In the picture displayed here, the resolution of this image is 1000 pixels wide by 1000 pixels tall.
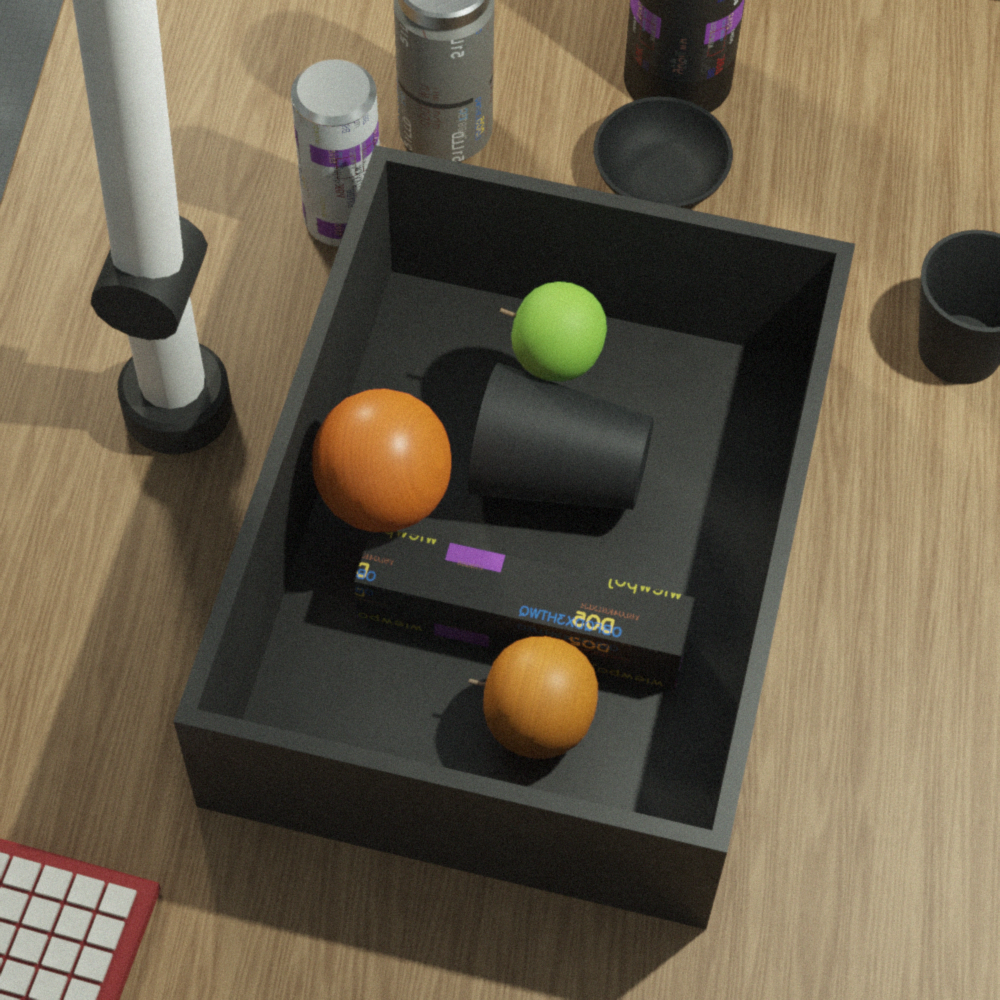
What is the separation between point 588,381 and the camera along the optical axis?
146.1cm

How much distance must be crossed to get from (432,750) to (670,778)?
13.9 cm

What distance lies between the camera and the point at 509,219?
142.1 centimetres

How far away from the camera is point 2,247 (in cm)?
151.1

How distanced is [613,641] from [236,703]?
0.723ft

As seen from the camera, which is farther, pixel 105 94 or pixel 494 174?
pixel 494 174

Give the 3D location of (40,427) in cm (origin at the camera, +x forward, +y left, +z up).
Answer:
(144.2, 29.0, 4.6)

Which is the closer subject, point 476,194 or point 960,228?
point 476,194

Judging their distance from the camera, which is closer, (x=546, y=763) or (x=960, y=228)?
(x=546, y=763)

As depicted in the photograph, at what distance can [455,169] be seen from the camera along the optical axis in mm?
1397

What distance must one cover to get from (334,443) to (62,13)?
48.6 cm

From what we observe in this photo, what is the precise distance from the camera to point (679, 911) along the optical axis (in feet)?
4.165

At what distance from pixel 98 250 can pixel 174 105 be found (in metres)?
0.130

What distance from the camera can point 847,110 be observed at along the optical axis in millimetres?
1577

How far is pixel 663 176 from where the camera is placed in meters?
1.542

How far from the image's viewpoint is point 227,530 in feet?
4.617

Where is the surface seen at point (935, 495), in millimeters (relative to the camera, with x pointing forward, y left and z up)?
(1426, -272, 3)
